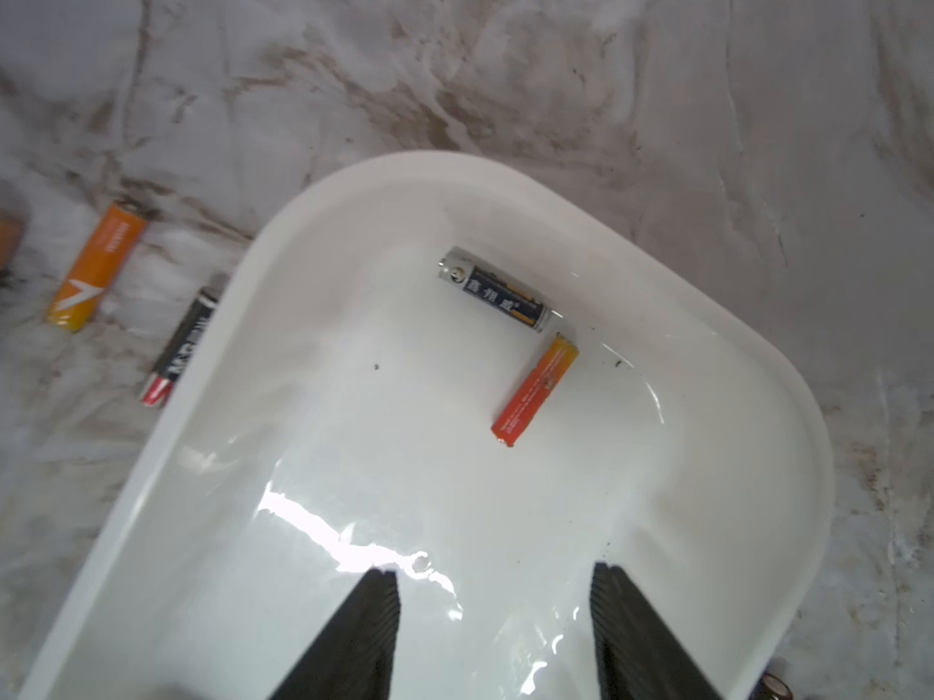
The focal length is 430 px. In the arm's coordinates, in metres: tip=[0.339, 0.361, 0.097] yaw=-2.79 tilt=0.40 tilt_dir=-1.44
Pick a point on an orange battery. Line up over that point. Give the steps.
Orange battery: at (554, 362)
Where the gripper would land: (481, 467)
Error right in the picture: about 0.027 m
Error up in the picture: about 0.039 m
Picture right, in the arm's axes = (cos(yaw), sin(yaw)) = (cos(-2.79), sin(-2.79)) = (-0.939, -0.344)
Picture up, in the arm's axes = (-sin(yaw), cos(yaw)) = (0.344, -0.939)
Move = error right * picture right + error up * picture up = 0.027 * (-0.939, -0.344) + 0.039 * (0.344, -0.939) = (-0.012, -0.046) m
New position = tip + move = (0.339, 0.361) + (-0.012, -0.046) = (0.327, 0.315) m
Length of the move = sqrt((-0.012)^2 + (-0.046)^2) = 0.048 m
Already lined up (within 0.02 m)? 0.048 >= 0.02, so no
